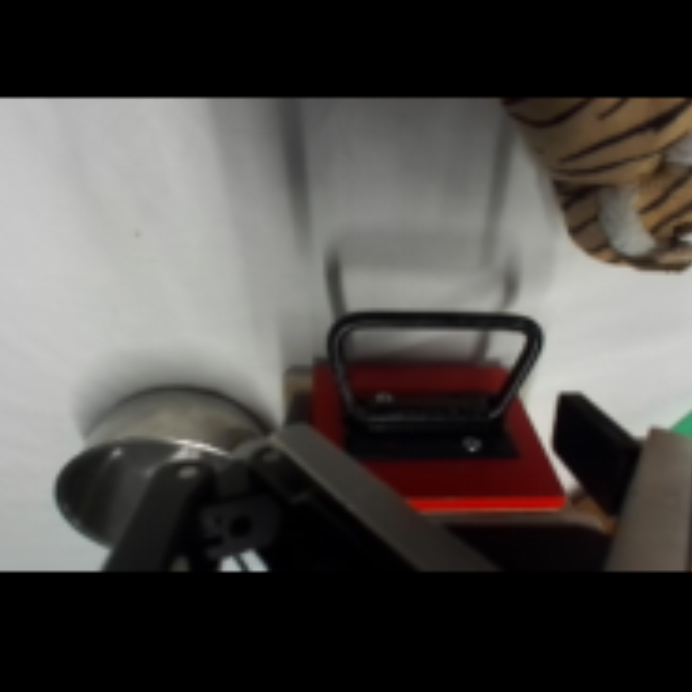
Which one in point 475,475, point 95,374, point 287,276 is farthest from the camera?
point 95,374

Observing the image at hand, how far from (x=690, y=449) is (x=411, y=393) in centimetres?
16.2

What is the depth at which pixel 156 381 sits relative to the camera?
0.932ft

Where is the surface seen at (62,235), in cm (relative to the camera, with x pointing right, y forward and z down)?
(-13.9, 22.1, -5.5)

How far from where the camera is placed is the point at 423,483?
0.702 feet

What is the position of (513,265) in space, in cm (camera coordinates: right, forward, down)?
(9.1, 24.6, -4.4)

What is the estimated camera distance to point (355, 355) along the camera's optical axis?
0.28 metres

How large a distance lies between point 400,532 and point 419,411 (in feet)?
0.52

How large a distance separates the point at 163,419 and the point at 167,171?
0.444 feet

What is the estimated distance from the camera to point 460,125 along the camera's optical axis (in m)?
0.20

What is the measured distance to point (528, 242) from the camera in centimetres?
23.8

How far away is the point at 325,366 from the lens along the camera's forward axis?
27.6 cm

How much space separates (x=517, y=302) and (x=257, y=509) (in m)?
0.21

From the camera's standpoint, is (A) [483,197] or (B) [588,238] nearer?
(B) [588,238]

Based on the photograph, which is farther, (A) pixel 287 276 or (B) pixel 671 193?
(A) pixel 287 276

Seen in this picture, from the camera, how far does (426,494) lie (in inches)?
8.26

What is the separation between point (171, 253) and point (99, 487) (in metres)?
0.17

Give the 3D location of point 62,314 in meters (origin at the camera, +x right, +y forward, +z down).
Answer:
(-0.156, 0.250, -0.018)

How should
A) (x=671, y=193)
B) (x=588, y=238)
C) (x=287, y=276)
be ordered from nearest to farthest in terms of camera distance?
(x=671, y=193) → (x=588, y=238) → (x=287, y=276)

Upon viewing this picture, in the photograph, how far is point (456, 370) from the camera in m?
0.28

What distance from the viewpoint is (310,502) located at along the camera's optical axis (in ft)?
0.30

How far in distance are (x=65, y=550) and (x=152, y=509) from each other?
40.3 centimetres
